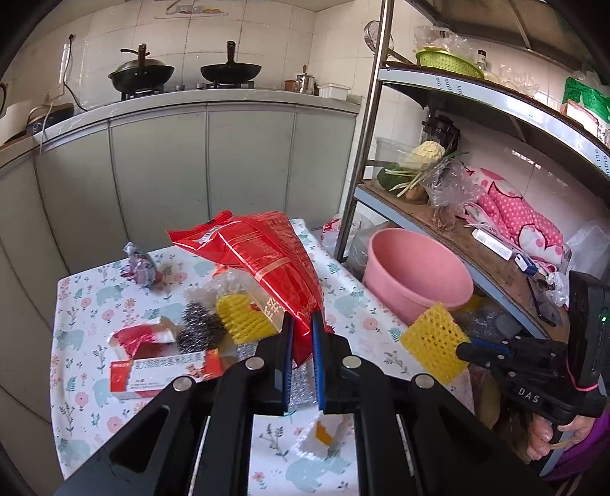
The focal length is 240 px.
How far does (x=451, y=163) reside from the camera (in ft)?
1.74

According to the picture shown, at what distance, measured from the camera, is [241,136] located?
85.6cm

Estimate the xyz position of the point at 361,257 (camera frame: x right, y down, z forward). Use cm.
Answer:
(19.3, -0.6, 76.3)

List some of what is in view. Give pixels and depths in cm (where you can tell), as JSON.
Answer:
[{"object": "bucket", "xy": [419, 274], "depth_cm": 50.8}, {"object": "steel scourer", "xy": [198, 330], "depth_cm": 22.6}, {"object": "metal shelf rack", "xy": [366, 133], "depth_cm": 61.5}, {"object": "red snack bag", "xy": [262, 263], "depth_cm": 12.6}, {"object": "small floral table", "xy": [76, 305]}]

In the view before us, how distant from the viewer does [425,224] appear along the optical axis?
537mm

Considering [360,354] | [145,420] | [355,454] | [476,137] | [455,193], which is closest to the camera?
[145,420]

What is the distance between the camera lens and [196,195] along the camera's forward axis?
2.974ft

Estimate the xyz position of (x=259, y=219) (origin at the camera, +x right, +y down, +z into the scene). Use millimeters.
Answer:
(-30, -27, 155)

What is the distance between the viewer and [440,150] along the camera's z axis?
1.798ft

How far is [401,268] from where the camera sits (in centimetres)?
51.8

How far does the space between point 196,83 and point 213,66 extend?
1.168ft

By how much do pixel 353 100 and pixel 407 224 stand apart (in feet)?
2.86

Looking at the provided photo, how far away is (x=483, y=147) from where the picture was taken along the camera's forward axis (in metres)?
0.60

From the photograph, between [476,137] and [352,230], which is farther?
[352,230]

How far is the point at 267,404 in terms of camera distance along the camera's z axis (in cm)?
6.3

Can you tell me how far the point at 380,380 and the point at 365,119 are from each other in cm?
71.4

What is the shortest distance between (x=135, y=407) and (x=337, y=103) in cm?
127.6

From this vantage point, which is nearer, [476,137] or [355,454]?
[355,454]
